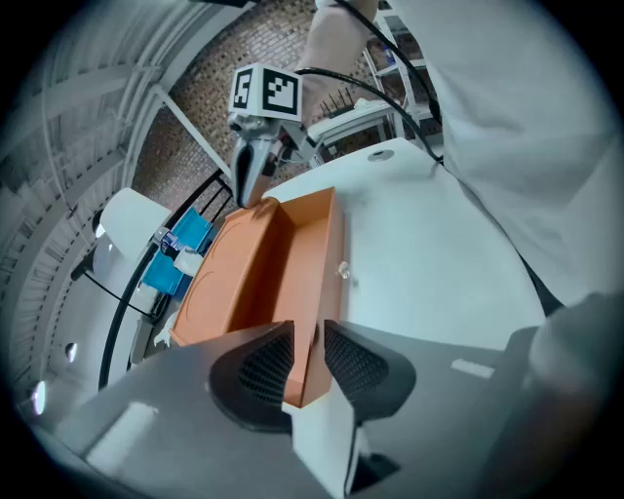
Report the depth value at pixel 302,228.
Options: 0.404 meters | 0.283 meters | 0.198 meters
0.283 meters
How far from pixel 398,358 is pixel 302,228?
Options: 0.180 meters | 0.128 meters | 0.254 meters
0.254 meters
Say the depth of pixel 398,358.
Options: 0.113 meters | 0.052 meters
0.052 meters
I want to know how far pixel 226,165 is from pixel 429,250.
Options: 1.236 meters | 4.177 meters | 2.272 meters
2.272 meters
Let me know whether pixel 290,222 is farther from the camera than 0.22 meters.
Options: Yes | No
Yes
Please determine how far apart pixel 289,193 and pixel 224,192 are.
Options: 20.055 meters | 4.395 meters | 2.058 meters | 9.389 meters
2.058 meters
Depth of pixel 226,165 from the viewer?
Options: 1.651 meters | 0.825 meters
1.651 meters
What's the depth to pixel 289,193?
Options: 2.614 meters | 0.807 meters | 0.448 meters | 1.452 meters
0.448 meters
